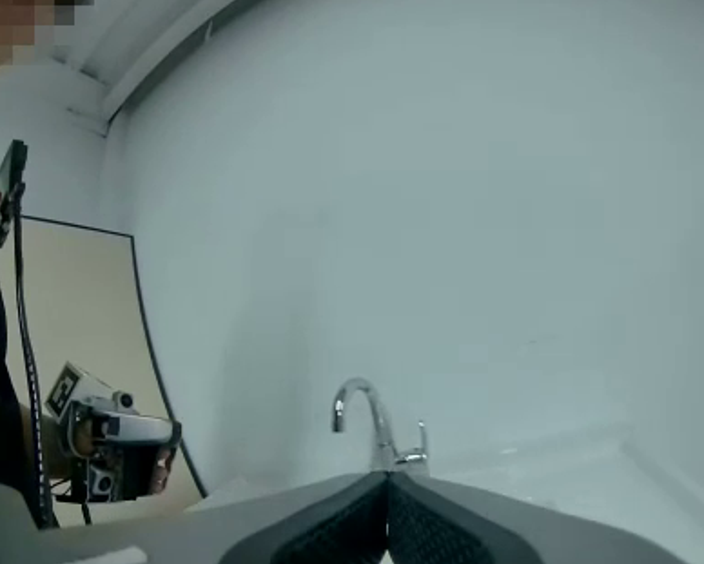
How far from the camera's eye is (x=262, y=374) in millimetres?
726

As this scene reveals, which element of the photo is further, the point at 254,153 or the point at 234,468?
the point at 254,153

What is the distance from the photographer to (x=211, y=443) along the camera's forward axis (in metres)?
0.781

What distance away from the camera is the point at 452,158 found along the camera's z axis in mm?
599

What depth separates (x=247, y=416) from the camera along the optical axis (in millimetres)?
731

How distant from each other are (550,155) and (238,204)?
2.805ft

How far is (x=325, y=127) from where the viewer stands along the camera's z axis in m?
0.765

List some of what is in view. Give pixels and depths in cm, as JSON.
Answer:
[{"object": "faucet", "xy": [381, 434], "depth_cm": 50.3}]

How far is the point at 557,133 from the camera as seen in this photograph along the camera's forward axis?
50.6cm

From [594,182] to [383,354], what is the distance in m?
0.613

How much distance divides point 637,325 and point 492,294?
32.5 centimetres

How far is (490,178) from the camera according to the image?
557 mm

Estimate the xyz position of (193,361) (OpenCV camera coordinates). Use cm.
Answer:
(-54.1, 24.7, 85.0)

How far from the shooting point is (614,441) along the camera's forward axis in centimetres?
34.8

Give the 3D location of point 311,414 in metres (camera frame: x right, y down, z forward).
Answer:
(-0.112, 0.332, 0.647)

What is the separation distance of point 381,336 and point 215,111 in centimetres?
111.3

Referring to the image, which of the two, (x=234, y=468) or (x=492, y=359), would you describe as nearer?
(x=492, y=359)

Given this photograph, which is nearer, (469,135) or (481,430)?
(481,430)
